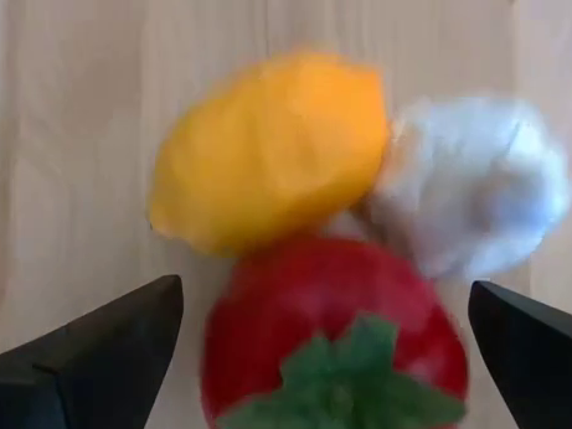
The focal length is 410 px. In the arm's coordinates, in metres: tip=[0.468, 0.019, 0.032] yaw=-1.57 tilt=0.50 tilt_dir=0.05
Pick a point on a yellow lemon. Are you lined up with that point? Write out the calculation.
Yellow lemon: at (268, 149)
Going straight down, the gripper lands at: (333, 294)
Offset right in the image: about -0.016 m
Offset up in the image: about 0.035 m
Image right, in the arm's axes = (cos(yaw), sin(yaw)) = (cos(-1.57), sin(-1.57)) = (0.001, -1.000)
Image up, in the arm's axes = (-sin(yaw), cos(yaw)) = (1.000, 0.001)
Move = offset right * image right + offset up * image up = -0.016 * (0.001, -1.000) + 0.035 * (1.000, 0.001) = (0.035, 0.016) m
Target = tip + move = (0.468, 0.019) + (0.035, 0.016) = (0.503, 0.035) m
Distance to move = sqrt(0.035^2 + 0.016^2) = 0.038 m
Lined up (within 0.02 m)? 0.038 >= 0.02, so no
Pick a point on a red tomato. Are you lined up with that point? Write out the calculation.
Red tomato: at (335, 347)
Going straight down, the gripper lands at: (333, 294)
Offset right in the image: about -0.001 m
Offset up in the image: about -0.010 m
Image right, in the arm's axes = (cos(yaw), sin(yaw)) = (cos(-1.57), sin(-1.57)) = (0.001, -1.000)
Image up, in the arm's axes = (-sin(yaw), cos(yaw)) = (1.000, 0.001)
Move = offset right * image right + offset up * image up = -0.001 * (0.001, -1.000) + (-0.010) * (1.000, 0.001) = (-0.010, 0.001) m
Target = tip + move = (0.468, 0.019) + (-0.010, 0.001) = (0.458, 0.020) m
Distance to move = sqrt((-0.010)^2 + 0.001^2) = 0.010 m
Lined up (within 0.02 m)? 0.010 < 0.02, so yes
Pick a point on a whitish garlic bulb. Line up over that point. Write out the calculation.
Whitish garlic bulb: at (472, 186)
Going straight down, the gripper lands at: (333, 294)
Offset right in the image: about 0.034 m
Offset up in the image: about 0.027 m
Image right, in the arm's axes = (cos(yaw), sin(yaw)) = (cos(-1.57), sin(-1.57)) = (0.001, -1.000)
Image up, in the arm's axes = (-sin(yaw), cos(yaw)) = (1.000, 0.001)
Move = offset right * image right + offset up * image up = 0.034 * (0.001, -1.000) + 0.027 * (1.000, 0.001) = (0.027, -0.034) m
Target = tip + move = (0.468, 0.019) + (0.027, -0.034) = (0.495, -0.015) m
Distance to move = sqrt(0.027^2 + (-0.034)^2) = 0.043 m
Lined up before moving (within 0.02 m)? 0.043 >= 0.02, so no
